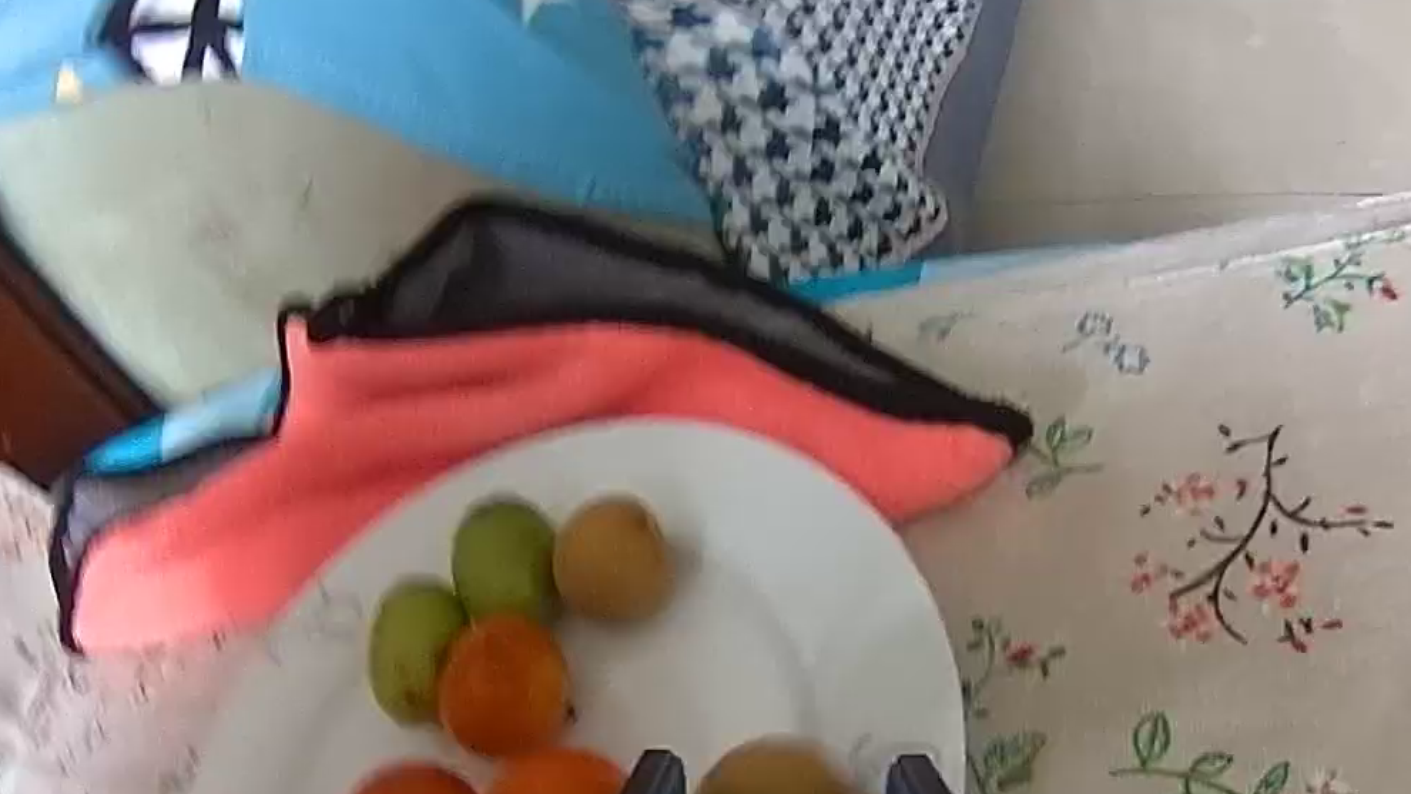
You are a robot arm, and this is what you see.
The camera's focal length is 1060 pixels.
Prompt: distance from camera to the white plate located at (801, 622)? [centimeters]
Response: I'd estimate 22.0 centimeters.

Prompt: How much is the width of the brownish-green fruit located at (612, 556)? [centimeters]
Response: Around 2.8 centimeters across.

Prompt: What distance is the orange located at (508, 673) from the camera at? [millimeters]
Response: 218 millimeters or so.

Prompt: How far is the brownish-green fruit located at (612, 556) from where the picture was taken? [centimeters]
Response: Around 23.2 centimeters.

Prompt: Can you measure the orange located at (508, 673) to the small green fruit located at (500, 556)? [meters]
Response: I get 0.034 meters.

